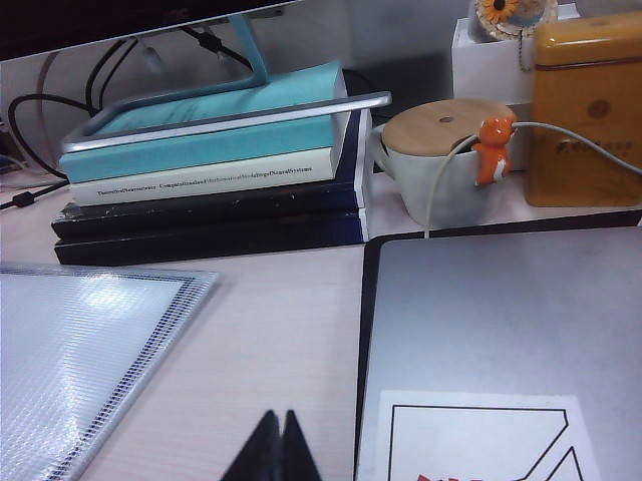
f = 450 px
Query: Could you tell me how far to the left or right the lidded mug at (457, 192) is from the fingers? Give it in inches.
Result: 4.1 inches right, roughly.
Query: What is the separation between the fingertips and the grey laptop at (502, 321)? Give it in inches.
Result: Looks like 7.6 inches.
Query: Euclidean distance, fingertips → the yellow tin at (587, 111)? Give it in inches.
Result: 13.0 inches in a straight line.
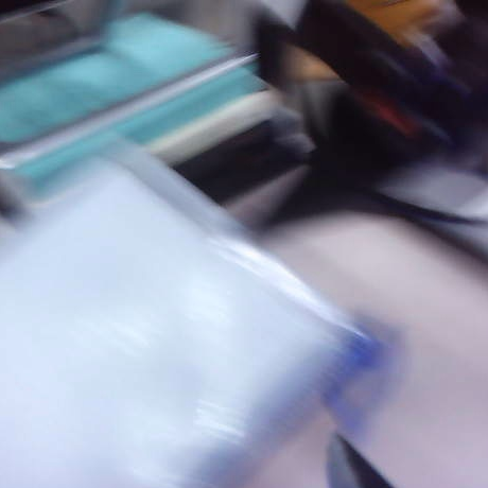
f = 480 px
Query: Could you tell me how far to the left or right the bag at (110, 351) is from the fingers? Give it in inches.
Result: 2.1 inches left, roughly.
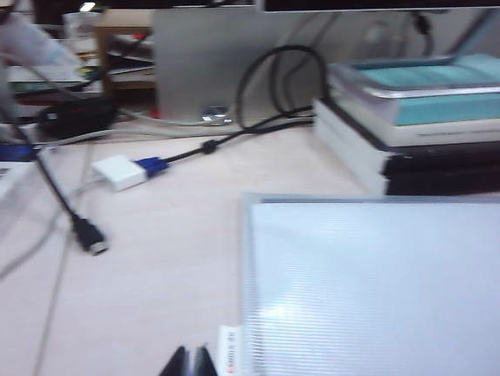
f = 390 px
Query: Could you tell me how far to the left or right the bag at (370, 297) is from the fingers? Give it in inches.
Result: 4.6 inches right, roughly.
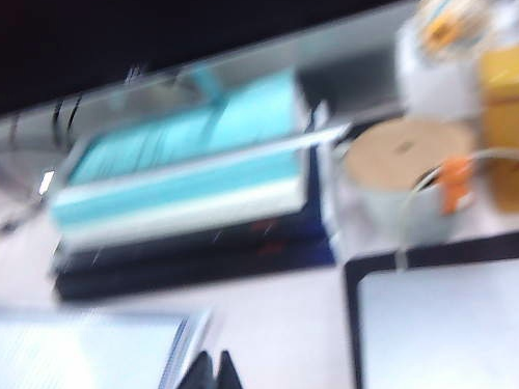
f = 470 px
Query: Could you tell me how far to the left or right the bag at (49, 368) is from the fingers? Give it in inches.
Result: 7.3 inches left, roughly.
